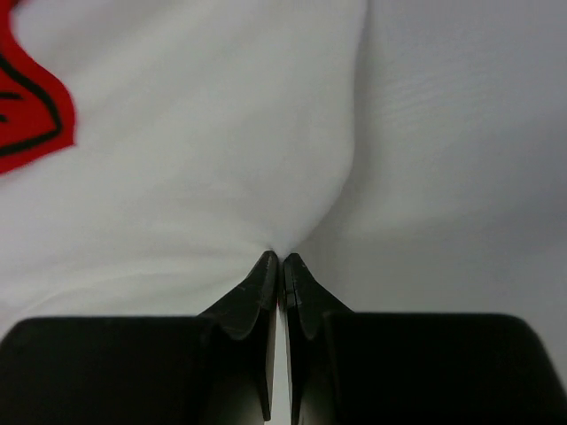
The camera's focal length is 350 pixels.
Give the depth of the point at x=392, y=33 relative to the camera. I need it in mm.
180 millimetres
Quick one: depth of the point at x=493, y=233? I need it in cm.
18.9 centimetres
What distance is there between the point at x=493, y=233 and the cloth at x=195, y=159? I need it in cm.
17.2 centimetres
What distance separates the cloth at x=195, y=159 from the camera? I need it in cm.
20.5 centimetres
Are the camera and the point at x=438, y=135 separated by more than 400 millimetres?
nope
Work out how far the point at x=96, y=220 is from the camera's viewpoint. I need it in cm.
21.9 centimetres
